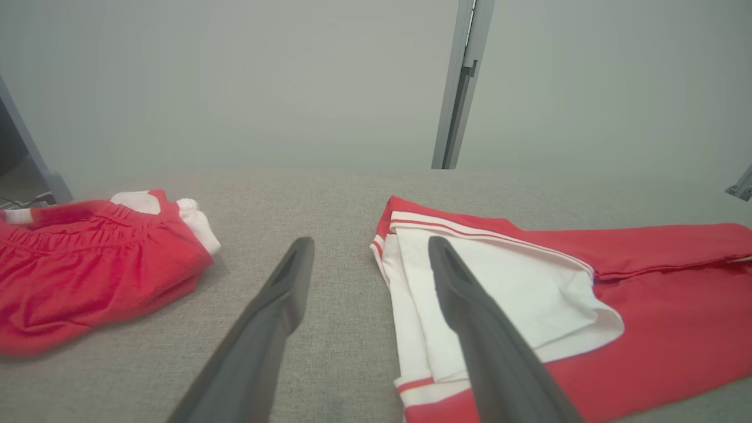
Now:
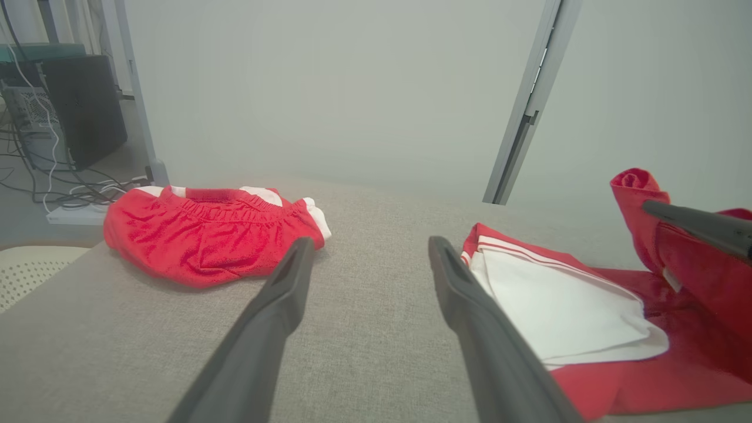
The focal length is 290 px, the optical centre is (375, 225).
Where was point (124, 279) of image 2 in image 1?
out of view
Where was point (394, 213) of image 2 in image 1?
[320, 198]
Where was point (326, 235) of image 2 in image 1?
[213, 247]
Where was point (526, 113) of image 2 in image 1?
[464, 64]
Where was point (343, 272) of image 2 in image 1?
[246, 292]
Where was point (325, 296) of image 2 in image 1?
[216, 333]
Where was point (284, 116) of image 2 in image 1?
[190, 96]
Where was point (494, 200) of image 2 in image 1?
[444, 164]
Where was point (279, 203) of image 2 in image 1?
[156, 210]
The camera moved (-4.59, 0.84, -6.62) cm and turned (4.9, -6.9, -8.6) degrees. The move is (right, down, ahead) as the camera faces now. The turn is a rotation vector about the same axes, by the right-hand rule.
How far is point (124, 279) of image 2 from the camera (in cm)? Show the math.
In image 1: out of view, so can't triangulate
Depth by eye: about 25.6 cm
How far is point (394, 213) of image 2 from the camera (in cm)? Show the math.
In image 1: (320, 198)
Lens distortion: small
Corrected for the turn = (320, 198) rotated by (-4.9, 6.9, 8.6) degrees = (358, 218)
Disparity in x = 358 - 394 = -36 px
Pixels from centre = 358 - 375 = -17 px
Depth = (focal length * move right - pixels from centre * move ahead) / disparity = (290 * (-4.59) - (-17) * (-6.62)) / (-36) = (-1331.1 - 112.54) / (-36) = -1443.64 / (-36) = 40.1 cm
